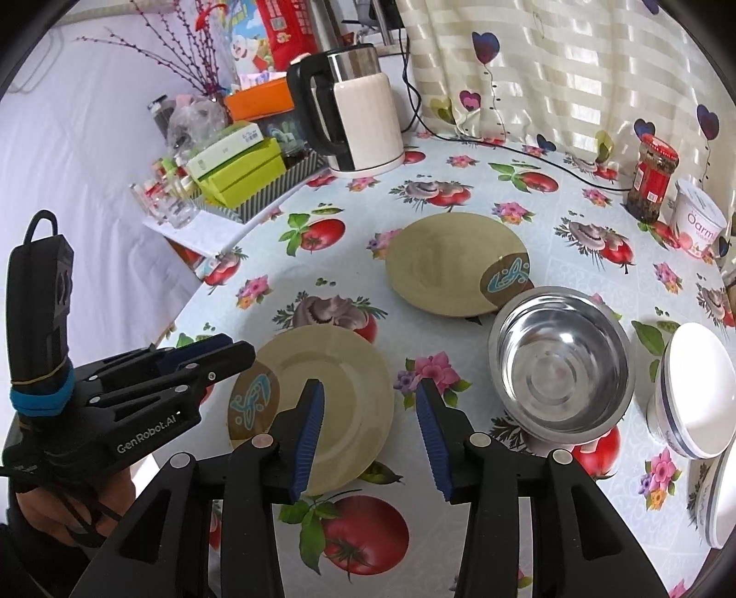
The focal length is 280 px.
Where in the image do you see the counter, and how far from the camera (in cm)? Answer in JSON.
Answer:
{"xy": [460, 152], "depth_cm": 45.1}

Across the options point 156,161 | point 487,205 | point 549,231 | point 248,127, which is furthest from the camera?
point 156,161

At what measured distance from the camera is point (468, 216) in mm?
303

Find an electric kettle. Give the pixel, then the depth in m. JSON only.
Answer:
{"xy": [354, 120], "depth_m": 0.369}

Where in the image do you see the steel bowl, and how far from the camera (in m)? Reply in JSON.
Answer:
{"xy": [559, 364], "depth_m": 0.199}

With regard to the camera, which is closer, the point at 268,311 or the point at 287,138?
the point at 268,311

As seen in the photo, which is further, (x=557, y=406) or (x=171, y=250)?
(x=171, y=250)

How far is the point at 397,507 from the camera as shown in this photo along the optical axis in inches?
6.72

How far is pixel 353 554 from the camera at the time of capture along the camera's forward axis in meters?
0.153

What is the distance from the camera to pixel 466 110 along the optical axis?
1.482 feet

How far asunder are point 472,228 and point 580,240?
0.481 ft

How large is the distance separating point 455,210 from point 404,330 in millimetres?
192

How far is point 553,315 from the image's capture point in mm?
199

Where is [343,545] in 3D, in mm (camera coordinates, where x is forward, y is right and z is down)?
(159, -17, 173)

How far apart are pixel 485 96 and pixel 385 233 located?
36.2 centimetres

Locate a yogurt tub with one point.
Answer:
[697,223]

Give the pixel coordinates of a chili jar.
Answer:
(653, 184)

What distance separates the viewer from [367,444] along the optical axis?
0.195 m

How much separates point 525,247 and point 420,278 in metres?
0.134

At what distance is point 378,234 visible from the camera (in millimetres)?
347

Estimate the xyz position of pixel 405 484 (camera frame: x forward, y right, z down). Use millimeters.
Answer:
(180, 29, 125)

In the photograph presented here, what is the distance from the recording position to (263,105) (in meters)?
0.468
